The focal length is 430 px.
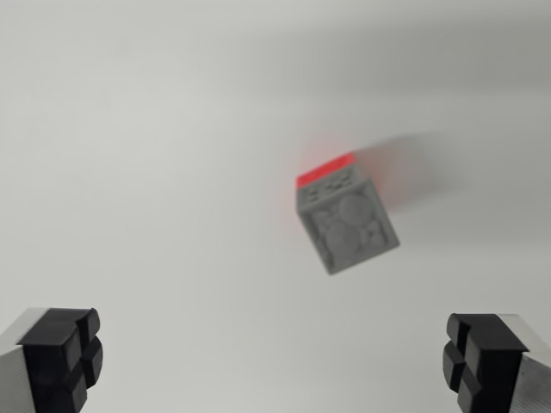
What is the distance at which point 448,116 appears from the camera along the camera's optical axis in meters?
0.375

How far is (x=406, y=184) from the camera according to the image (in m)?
0.395

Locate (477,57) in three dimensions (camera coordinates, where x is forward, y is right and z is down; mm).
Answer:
(360, 160, -124)

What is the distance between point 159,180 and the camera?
40.3 cm

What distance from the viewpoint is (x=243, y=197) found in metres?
0.405

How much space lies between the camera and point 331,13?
35.4cm

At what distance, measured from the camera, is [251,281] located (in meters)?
0.431

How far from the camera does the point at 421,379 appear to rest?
1.502ft

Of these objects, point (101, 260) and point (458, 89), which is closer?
point (458, 89)

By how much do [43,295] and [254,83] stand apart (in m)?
0.301

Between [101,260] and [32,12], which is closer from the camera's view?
[32,12]

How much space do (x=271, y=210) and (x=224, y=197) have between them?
46mm

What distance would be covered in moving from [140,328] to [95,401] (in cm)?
11.0

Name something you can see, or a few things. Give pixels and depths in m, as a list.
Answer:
- grey cube [349,225]: 0.298 m
- plain white table [154,156]: 0.396 m

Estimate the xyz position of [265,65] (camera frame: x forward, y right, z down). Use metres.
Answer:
(0.368, -0.014, -0.120)

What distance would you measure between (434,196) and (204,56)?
237 millimetres

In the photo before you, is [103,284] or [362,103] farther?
[103,284]

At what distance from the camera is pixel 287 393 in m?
0.470
